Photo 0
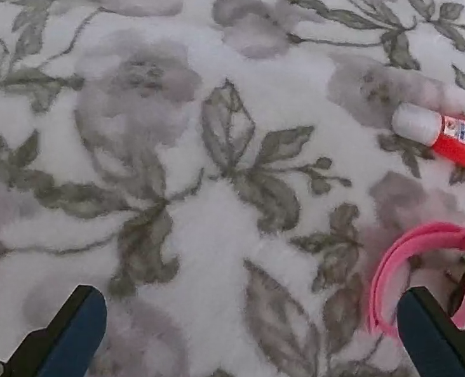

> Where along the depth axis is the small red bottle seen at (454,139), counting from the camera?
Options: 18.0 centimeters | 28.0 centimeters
18.0 centimeters
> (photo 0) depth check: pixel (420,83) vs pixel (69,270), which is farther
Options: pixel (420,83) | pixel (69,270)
pixel (420,83)
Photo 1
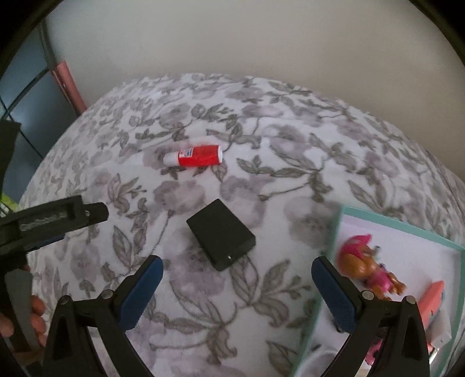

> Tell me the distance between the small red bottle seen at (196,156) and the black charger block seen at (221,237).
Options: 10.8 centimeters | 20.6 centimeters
10.8 centimeters
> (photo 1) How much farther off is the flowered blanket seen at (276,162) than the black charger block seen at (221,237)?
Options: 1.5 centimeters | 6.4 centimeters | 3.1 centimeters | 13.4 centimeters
6.4 centimeters
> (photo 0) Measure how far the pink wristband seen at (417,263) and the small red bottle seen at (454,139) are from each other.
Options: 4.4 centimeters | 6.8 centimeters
6.8 centimeters
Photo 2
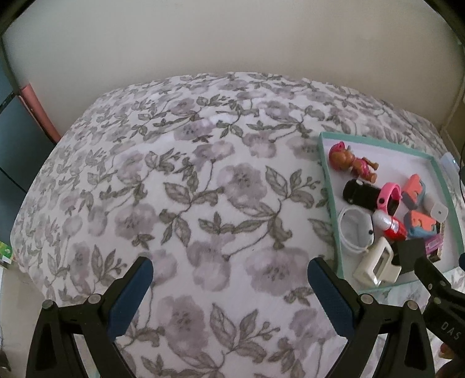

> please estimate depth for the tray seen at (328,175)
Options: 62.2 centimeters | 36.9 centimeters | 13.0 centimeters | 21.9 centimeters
21.9 centimeters
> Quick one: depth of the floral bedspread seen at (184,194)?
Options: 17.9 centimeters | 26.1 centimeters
26.1 centimeters
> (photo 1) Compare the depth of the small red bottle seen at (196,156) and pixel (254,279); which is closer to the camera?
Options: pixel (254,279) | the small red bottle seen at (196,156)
pixel (254,279)
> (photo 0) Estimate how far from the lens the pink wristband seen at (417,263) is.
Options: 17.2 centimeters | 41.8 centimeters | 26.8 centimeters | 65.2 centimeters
17.2 centimeters
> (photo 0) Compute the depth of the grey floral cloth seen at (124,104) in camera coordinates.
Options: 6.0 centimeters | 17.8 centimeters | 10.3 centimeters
17.8 centimeters
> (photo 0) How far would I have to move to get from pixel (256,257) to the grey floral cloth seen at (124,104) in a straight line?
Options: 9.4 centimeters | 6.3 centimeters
9.4 centimeters
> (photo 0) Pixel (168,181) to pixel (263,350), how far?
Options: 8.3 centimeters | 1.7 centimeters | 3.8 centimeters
8.3 centimeters
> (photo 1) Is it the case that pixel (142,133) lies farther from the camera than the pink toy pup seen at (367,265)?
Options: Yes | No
Yes
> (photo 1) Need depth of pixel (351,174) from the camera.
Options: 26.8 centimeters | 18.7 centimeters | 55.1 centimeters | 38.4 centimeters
18.7 centimeters
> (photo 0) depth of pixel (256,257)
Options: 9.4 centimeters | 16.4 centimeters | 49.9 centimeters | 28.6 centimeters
16.4 centimeters
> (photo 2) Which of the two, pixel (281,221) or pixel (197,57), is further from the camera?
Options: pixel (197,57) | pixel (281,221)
pixel (197,57)
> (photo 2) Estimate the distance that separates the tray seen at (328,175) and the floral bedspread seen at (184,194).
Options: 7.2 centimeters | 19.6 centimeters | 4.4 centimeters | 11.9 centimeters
19.6 centimeters
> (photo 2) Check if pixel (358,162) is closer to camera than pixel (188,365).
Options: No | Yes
No
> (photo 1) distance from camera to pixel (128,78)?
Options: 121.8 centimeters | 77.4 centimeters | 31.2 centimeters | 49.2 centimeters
49.2 centimeters
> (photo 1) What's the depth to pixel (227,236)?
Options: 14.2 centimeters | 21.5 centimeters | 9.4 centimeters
14.2 centimeters
